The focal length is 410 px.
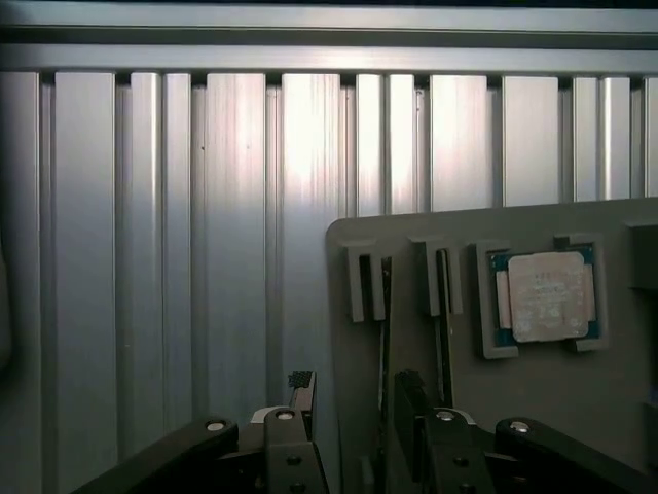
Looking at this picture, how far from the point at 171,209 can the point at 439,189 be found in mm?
143

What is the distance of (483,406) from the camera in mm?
207

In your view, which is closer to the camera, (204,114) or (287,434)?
(287,434)

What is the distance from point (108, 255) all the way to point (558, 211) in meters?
0.238

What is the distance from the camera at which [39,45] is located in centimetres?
21.2

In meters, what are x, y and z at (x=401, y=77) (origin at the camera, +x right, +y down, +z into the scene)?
(0.040, -0.094, 0.216)

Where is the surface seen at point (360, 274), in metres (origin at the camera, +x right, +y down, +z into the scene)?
(0.015, 0.010, 0.190)

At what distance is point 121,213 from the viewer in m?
0.214

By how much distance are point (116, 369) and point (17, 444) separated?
0.064 m

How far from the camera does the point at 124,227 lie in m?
0.214

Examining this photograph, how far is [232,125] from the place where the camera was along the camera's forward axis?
0.215 m

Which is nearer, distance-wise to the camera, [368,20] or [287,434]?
[287,434]

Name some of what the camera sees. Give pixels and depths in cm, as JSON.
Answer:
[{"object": "square silver processor chip", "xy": [545, 296], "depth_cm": 19.6}]

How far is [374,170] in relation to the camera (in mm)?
216

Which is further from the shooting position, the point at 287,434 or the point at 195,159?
the point at 195,159

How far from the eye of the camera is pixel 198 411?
21.3 centimetres

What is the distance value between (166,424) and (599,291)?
0.232 metres

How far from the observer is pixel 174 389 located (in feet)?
0.698
